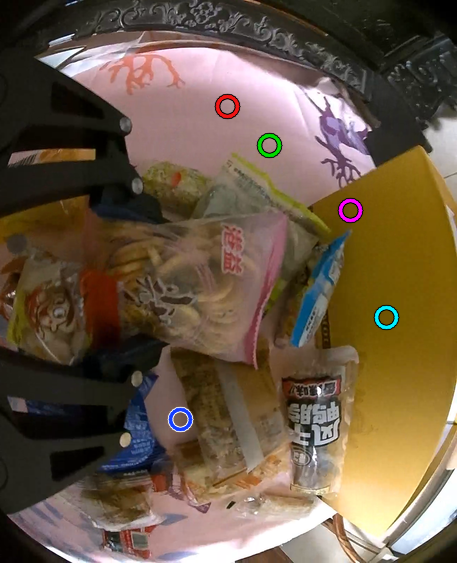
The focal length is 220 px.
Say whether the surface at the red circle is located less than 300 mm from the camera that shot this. Yes
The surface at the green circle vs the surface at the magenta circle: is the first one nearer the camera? No
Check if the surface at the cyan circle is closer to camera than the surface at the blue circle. Yes
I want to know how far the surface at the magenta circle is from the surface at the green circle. Roughly 115 mm
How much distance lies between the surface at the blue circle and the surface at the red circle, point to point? Roughly 288 mm
